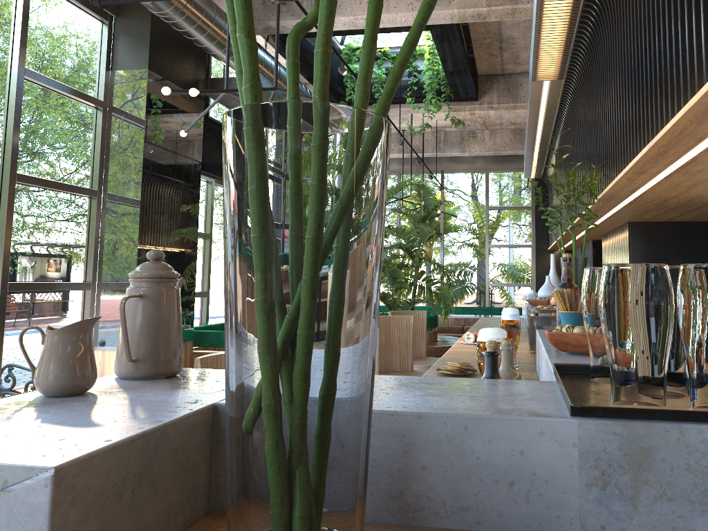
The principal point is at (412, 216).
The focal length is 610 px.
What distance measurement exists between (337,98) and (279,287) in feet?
28.5

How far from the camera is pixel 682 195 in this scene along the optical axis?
4542mm

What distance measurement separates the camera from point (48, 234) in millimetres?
4962

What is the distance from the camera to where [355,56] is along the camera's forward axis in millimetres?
9013

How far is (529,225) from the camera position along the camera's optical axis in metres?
13.0

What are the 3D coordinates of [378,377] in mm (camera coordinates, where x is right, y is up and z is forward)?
(-63, -300, 1142)

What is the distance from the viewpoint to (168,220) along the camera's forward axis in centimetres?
589

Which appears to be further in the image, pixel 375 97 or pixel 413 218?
pixel 413 218

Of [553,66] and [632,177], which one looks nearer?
[553,66]

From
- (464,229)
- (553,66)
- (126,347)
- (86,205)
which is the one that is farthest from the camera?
(464,229)

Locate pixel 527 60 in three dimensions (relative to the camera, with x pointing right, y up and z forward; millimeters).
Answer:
(1594, 2173, 8555)

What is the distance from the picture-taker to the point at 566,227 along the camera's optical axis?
27.2ft

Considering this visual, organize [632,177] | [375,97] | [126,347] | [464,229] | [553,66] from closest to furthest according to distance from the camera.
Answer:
1. [126,347]
2. [553,66]
3. [632,177]
4. [375,97]
5. [464,229]

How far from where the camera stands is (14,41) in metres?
4.63

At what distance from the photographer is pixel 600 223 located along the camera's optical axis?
268 inches

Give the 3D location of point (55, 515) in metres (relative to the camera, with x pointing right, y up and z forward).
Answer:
(-0.34, -0.29, 0.59)

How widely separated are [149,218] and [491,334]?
443 cm

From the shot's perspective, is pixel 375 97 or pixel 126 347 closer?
pixel 126 347

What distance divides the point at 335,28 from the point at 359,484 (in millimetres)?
6164

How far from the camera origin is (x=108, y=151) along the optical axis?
18.3ft

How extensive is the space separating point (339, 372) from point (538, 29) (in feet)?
6.36

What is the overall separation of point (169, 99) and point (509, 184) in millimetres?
8505

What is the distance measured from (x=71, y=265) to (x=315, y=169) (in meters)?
5.38
